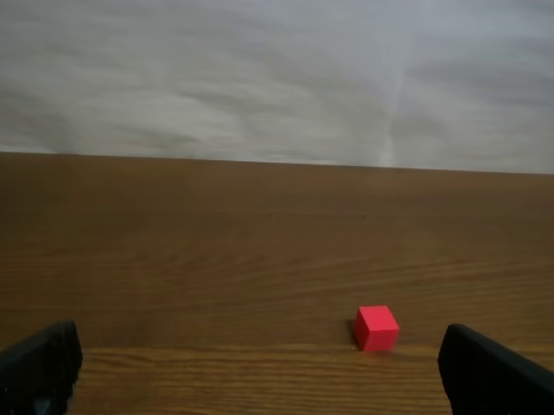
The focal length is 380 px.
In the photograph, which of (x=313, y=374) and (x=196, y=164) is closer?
(x=313, y=374)

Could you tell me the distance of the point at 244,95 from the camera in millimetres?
590

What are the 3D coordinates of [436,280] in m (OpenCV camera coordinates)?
(0.168, 0.077, 0.403)

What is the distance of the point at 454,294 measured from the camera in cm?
38.6

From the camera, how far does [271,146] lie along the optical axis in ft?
2.093

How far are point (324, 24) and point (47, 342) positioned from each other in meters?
0.570

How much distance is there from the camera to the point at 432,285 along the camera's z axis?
394mm

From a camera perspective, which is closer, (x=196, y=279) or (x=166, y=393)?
(x=166, y=393)

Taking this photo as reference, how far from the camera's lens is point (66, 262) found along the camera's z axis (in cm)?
37.1

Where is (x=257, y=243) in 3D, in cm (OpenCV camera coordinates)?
(-2.2, 4.2, 43.0)

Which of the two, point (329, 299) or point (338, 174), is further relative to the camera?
point (338, 174)

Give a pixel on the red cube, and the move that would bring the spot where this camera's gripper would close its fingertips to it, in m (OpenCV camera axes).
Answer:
[377, 329], offset (0.086, 0.062, 0.208)

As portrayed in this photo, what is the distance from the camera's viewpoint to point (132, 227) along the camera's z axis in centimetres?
43.5

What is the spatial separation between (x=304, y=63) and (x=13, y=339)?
0.505m

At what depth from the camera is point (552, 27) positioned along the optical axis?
0.582 metres

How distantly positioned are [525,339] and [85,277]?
16.11 inches

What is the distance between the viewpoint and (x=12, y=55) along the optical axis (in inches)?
20.10

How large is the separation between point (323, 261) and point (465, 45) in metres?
0.422
